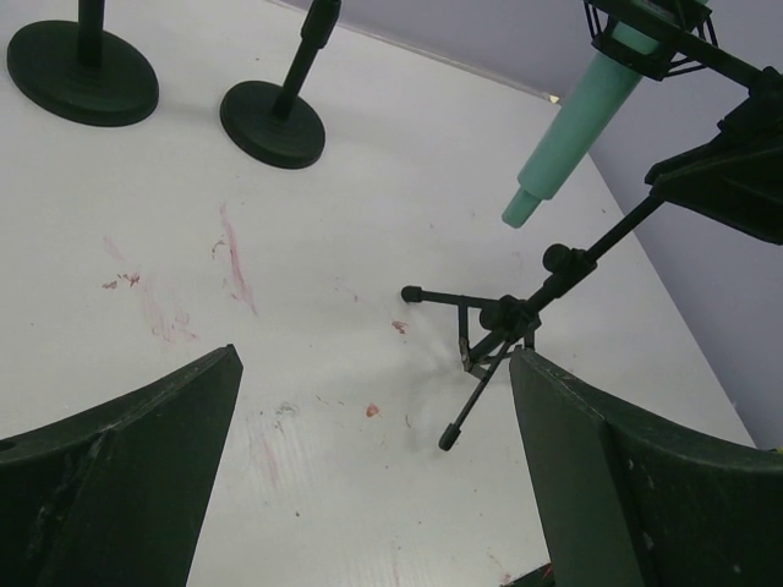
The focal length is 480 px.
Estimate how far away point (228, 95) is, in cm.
47.3
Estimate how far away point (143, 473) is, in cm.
9.3
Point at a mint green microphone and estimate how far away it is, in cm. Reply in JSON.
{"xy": [607, 82], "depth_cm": 29.3}
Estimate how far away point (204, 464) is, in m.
0.122
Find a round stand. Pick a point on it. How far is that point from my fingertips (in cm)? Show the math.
Where the fingertips would meet: pixel (374, 359), depth ~ 14.9 cm
Round stand: pixel (289, 143), depth ~ 48.4 cm
Forward = object depth - fingertip depth = 48.4 - 14.9 = 33.5 cm
Right of the fingertips ~ -10.0 cm
Down from the fingertips ~ -17.6 cm
Straight-line distance = sqrt(forward**2 + right**2 + down**2) = sqrt(33.5**2 + (-10.0)**2 + (-17.6)**2) = 39.1 cm
